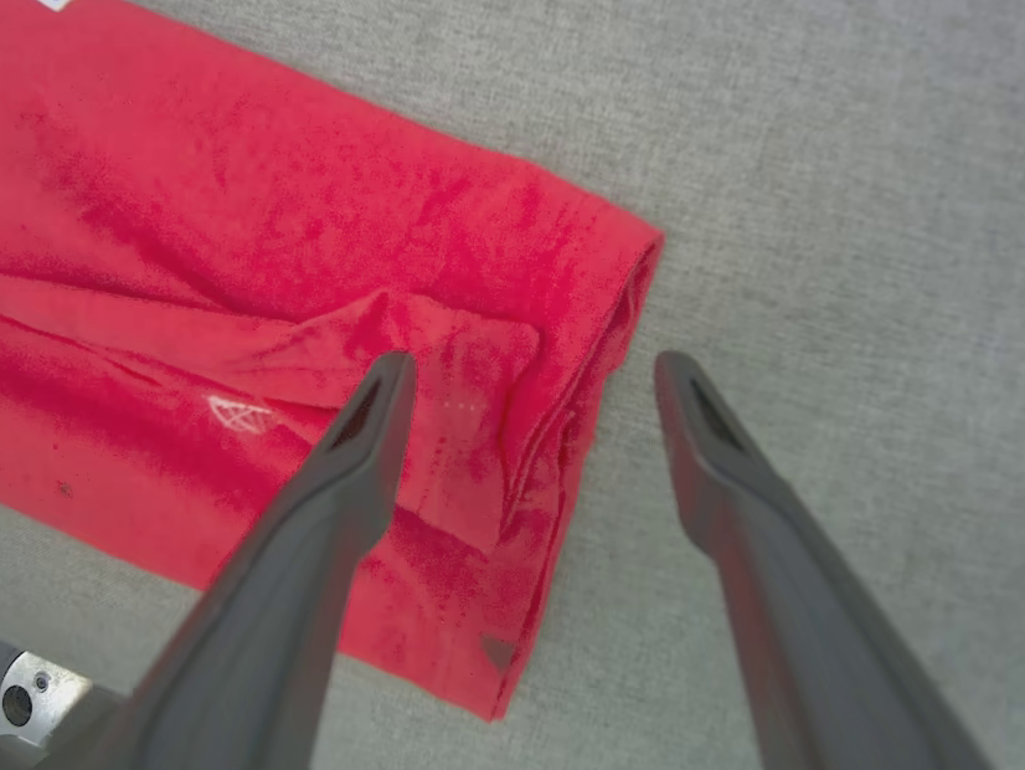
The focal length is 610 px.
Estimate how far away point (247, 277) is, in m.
0.146
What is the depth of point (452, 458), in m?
0.136
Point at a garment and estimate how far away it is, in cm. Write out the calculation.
Location: (97, 239)
Opposite edges: (35, 516), (225, 44)
Apparent span = √((225 − 35)² + (516 − 44)²) = 509 px
Real span ≈ 12.9 cm
Depth = focal length × real span / apparent span = 610 × 12.9 / 509 = 15.5 cm
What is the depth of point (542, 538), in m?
0.142
